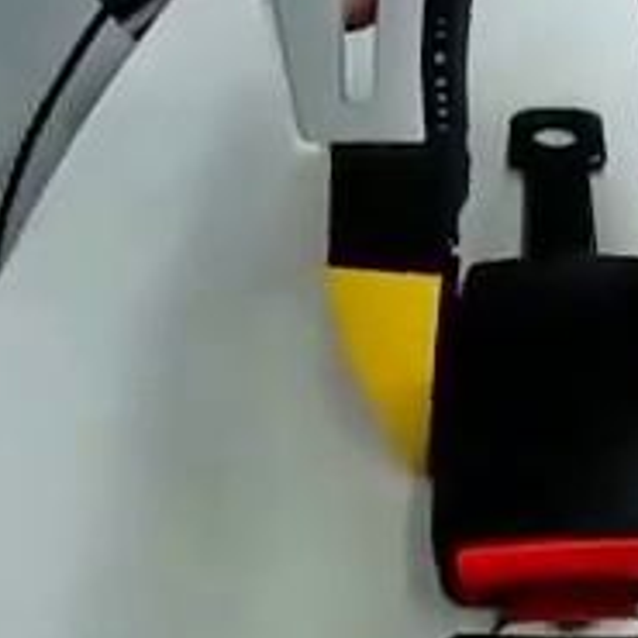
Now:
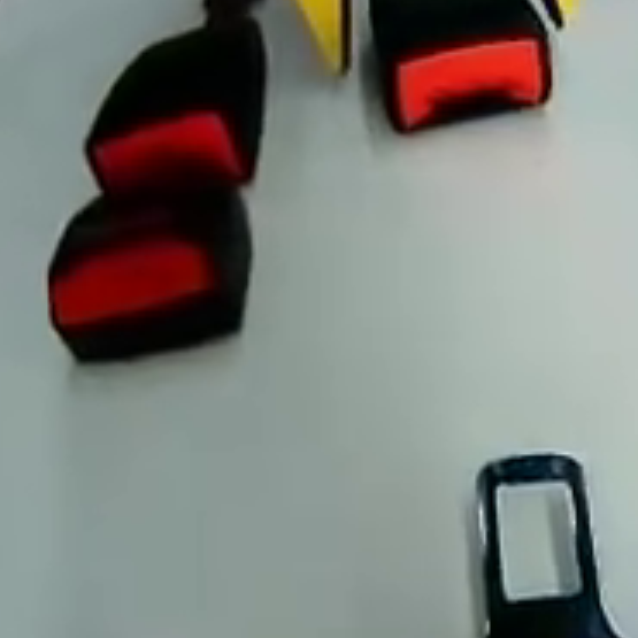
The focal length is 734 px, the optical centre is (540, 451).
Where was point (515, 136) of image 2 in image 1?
out of view
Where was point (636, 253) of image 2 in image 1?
out of view
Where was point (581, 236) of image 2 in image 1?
out of view
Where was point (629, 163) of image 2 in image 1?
out of view
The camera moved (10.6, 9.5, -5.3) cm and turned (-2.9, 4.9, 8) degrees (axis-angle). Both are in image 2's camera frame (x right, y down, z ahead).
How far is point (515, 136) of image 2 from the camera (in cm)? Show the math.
Same point in image 1: out of view, so can't triangulate
Estimated depth ≈ 20.5 cm
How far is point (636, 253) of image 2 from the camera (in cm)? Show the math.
Same point in image 1: out of view, so can't triangulate
Estimated depth ≈ 18.4 cm
